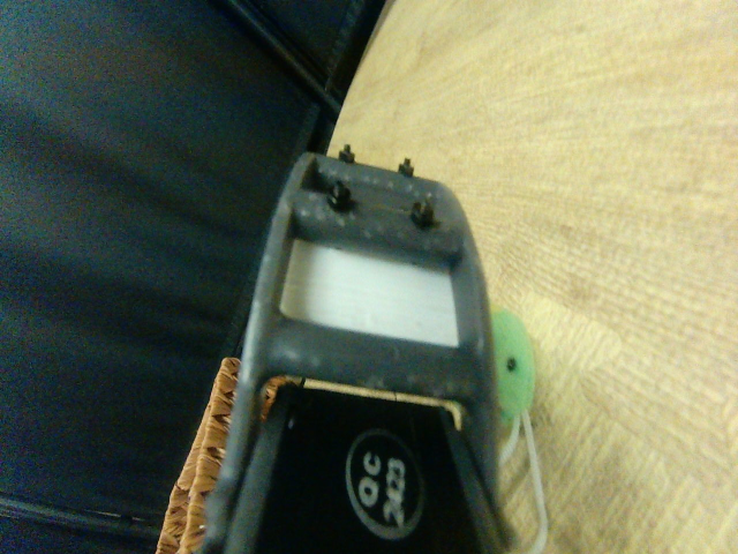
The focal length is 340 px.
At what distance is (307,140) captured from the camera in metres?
0.501

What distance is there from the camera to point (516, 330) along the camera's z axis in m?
0.125

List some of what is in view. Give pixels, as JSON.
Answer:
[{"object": "green toy", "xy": [512, 375]}]

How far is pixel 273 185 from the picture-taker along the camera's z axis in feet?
1.610

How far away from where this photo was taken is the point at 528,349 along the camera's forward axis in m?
0.118

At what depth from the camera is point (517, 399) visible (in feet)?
0.375
